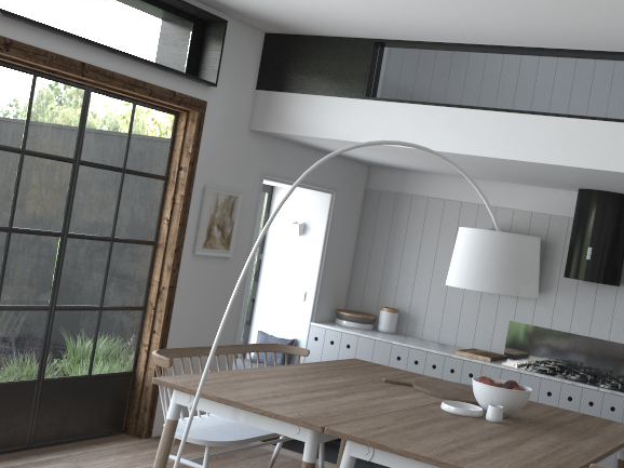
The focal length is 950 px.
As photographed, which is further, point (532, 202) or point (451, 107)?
point (532, 202)

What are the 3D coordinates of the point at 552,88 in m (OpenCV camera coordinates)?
(1.46, -0.89, 5.76)

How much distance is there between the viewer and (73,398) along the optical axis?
19.3 feet

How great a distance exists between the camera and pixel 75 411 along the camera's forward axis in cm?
591

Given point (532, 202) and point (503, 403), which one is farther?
point (532, 202)

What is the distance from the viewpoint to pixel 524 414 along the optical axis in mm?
5094

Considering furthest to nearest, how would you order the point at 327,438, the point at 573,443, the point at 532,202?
1. the point at 532,202
2. the point at 573,443
3. the point at 327,438

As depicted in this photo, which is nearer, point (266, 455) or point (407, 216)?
point (266, 455)

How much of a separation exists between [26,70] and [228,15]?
1651 millimetres

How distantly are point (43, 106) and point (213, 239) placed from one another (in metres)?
1.67

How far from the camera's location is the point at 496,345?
771cm

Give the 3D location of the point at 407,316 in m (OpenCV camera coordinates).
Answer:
(0.82, 0.70, 8.12)

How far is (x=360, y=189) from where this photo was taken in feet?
27.3

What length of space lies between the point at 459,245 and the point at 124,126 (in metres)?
2.39

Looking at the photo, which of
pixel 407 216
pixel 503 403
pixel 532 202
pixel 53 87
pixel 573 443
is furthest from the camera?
pixel 407 216

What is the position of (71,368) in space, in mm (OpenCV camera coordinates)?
(-1454, 811, 5826)

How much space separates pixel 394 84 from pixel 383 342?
2251 millimetres

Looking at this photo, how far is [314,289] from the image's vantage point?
7.95 metres

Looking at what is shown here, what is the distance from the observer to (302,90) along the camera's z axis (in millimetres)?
6571

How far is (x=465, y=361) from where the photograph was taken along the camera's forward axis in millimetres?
7233

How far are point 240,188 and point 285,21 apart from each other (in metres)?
1.25

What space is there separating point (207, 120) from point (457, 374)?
107 inches

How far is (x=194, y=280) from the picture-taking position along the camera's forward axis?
6.50 metres
